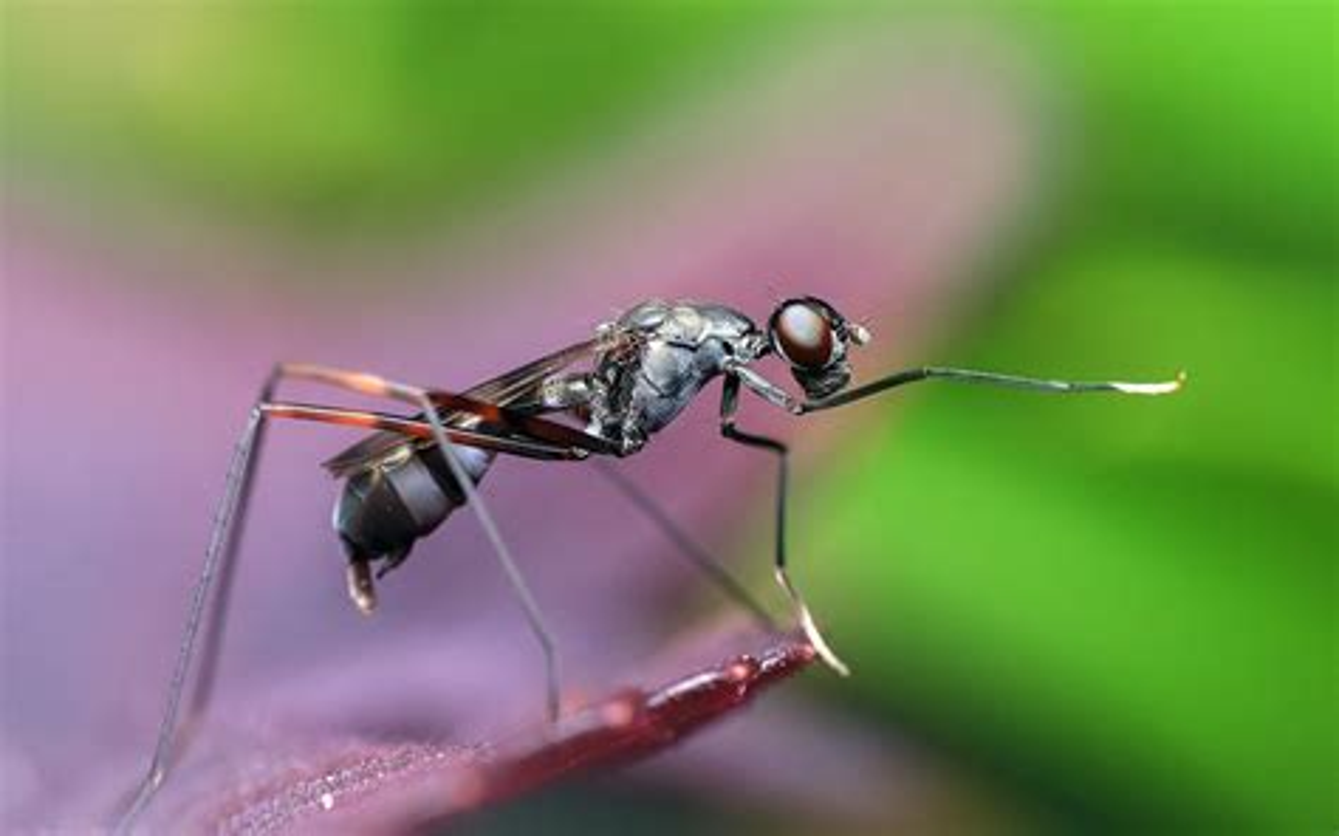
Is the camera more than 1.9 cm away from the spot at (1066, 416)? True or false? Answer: true
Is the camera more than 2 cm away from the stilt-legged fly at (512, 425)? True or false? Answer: true
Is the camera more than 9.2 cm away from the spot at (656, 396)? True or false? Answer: false
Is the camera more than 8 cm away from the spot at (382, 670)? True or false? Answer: false
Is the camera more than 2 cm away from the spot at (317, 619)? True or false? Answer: true
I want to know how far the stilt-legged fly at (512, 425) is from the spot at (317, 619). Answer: 0.4 cm
